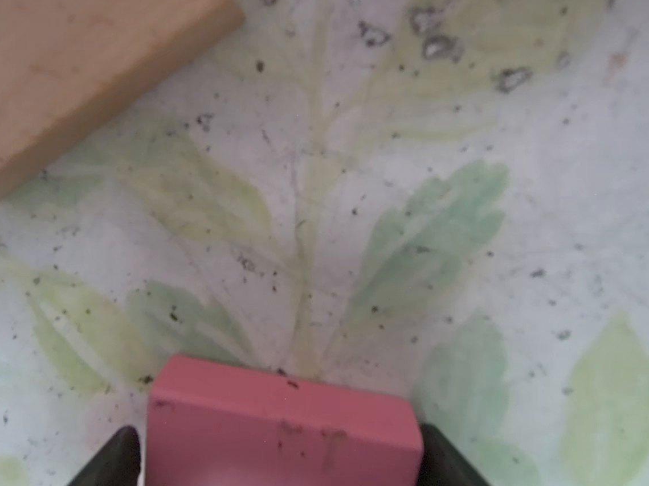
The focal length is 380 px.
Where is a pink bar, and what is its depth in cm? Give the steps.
Position in the image: (264, 447)
Opposite edges: (148, 422), (416, 478)
Span in pixels = sqrt((416 - 148)^2 + (478 - 422)^2) = 274 px
Physical span ≈ 6.0 cm
Depth = focal length * physical span / span in pixels = 380 * 6.0 / 274 = 8.3 cm
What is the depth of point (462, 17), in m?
0.075
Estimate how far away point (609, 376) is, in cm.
8.7
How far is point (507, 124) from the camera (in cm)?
7.8
